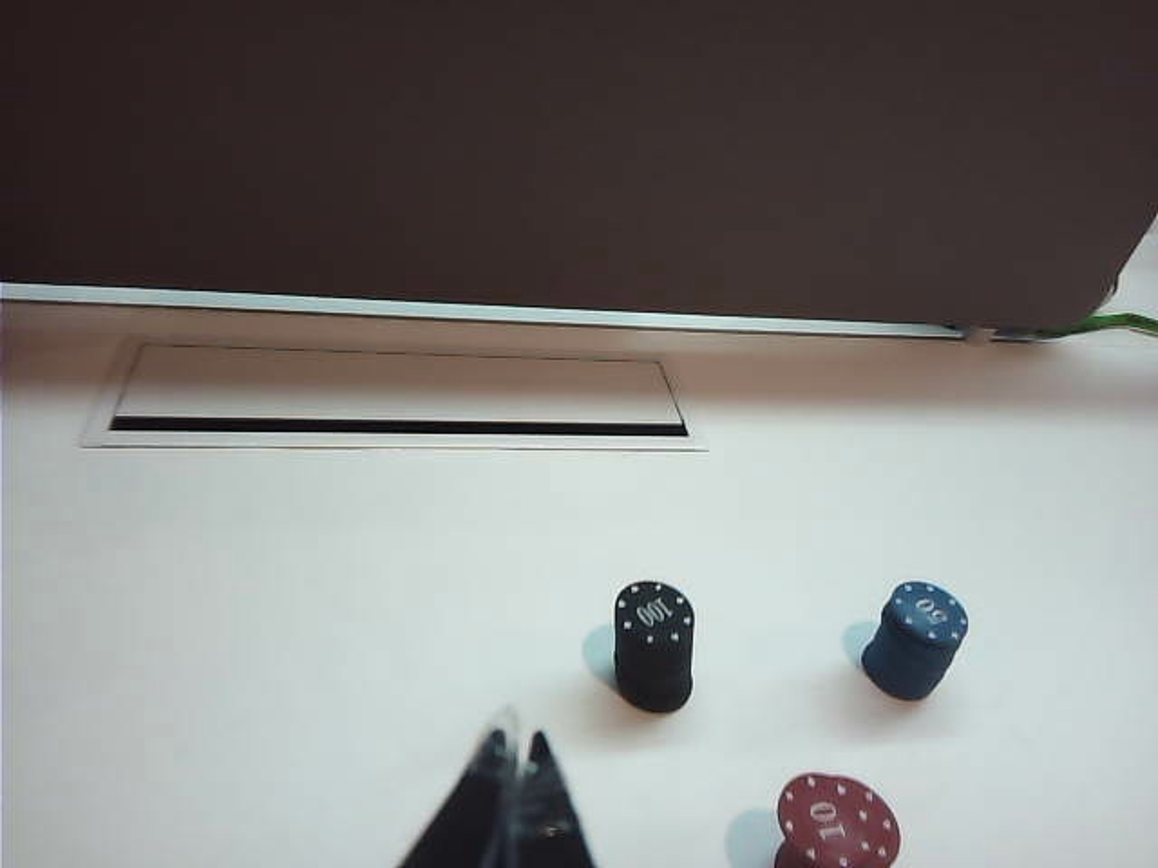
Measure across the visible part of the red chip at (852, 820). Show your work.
Real size ≈ 4.9 cm
Opposite edges: (778, 820), (894, 820)
Size in the image = 894 − 778 = 116 px
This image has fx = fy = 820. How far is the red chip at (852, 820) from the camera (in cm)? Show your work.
Depth = focal length × real size ÷ size in the image = 820 × 4.9 ÷ 116 = 34.6 cm
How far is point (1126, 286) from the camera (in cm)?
92.3
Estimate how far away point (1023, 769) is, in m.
0.418
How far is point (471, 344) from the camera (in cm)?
64.1
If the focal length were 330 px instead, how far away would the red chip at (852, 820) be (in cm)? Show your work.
Depth = focal length × real size ÷ size in the image = 330 × 4.9 ÷ 116 = 13.9 cm
